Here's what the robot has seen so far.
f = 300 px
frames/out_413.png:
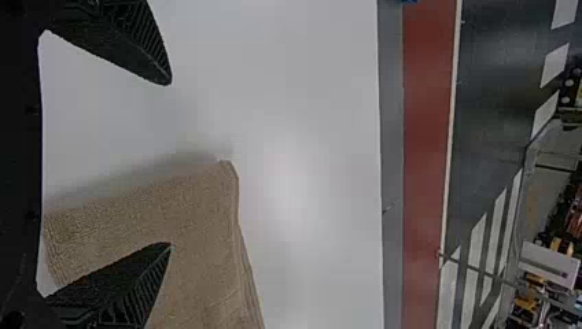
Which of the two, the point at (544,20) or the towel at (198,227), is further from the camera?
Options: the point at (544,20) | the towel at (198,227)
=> the point at (544,20)
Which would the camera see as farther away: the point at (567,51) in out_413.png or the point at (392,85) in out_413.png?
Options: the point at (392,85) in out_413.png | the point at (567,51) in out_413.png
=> the point at (567,51) in out_413.png
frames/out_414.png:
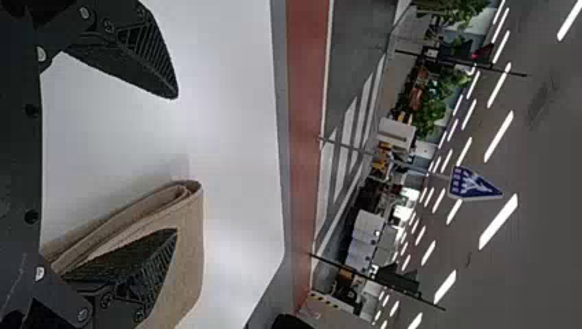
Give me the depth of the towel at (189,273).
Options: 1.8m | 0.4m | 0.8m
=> 0.4m
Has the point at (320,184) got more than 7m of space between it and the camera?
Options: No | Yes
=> No
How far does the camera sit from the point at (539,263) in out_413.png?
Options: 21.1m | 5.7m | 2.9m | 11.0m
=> 5.7m
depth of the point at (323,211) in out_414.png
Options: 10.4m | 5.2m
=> 5.2m
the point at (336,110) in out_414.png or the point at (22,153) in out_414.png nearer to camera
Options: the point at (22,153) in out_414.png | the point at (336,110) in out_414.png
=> the point at (22,153) in out_414.png
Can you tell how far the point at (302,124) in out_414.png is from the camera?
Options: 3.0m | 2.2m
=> 3.0m
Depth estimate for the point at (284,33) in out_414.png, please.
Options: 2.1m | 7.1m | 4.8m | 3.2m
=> 2.1m
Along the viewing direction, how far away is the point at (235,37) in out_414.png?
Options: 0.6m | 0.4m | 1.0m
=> 0.4m
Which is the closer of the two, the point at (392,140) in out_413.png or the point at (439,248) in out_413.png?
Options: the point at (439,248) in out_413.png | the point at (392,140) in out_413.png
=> the point at (392,140) in out_413.png
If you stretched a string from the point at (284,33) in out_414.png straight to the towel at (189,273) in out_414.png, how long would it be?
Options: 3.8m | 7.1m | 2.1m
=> 2.1m
